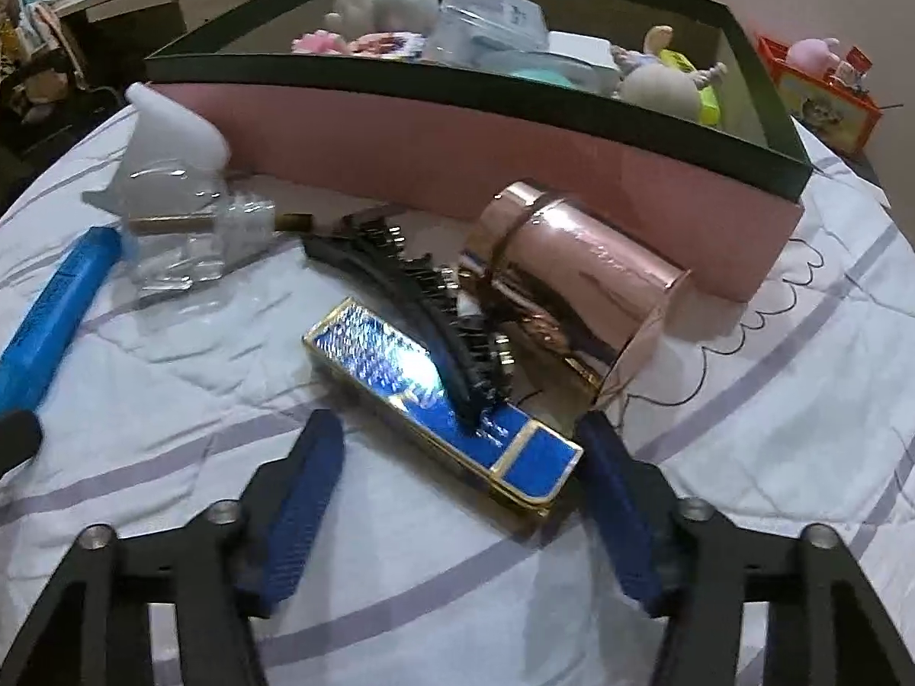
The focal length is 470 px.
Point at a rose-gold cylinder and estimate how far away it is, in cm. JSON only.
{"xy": [585, 293], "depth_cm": 10.4}
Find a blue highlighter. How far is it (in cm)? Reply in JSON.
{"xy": [81, 283], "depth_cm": 13.9}
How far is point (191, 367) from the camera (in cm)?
12.8
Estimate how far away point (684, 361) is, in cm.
12.9
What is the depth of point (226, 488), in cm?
10.6
